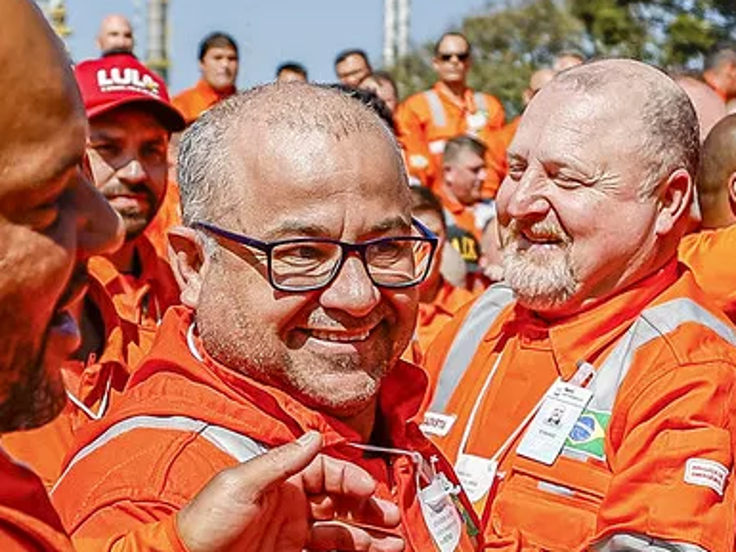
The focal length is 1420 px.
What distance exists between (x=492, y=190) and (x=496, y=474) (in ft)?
29.4

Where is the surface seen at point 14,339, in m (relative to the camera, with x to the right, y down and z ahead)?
(-0.45, 0.08, 1.82)

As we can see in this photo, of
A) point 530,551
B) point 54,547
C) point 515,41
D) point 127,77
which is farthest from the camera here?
point 515,41

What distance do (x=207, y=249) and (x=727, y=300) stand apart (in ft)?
9.54

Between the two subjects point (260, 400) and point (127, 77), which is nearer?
point (260, 400)

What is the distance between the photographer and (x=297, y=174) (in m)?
2.98

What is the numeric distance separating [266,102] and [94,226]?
122cm

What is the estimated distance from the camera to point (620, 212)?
4.63 meters

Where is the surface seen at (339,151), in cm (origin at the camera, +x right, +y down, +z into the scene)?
(-6, -26, 298)

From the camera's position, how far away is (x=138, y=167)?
6161mm

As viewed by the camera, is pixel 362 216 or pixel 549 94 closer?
pixel 362 216

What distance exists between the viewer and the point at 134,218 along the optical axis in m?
6.04

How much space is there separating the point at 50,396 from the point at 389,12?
4525 cm

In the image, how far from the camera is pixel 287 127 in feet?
9.84

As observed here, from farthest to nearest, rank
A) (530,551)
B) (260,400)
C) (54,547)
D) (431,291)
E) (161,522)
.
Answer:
(431,291), (530,551), (260,400), (161,522), (54,547)

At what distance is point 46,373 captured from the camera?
1.91 meters

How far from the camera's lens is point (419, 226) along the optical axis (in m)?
3.25

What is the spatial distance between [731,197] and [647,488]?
9.68 ft

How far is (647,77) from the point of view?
483cm

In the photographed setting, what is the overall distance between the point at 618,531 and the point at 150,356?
4.67 ft

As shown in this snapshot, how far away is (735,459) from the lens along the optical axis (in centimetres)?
362

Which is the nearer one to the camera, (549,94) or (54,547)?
(54,547)

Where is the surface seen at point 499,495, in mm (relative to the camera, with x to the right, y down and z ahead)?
(400, 666, 4276)
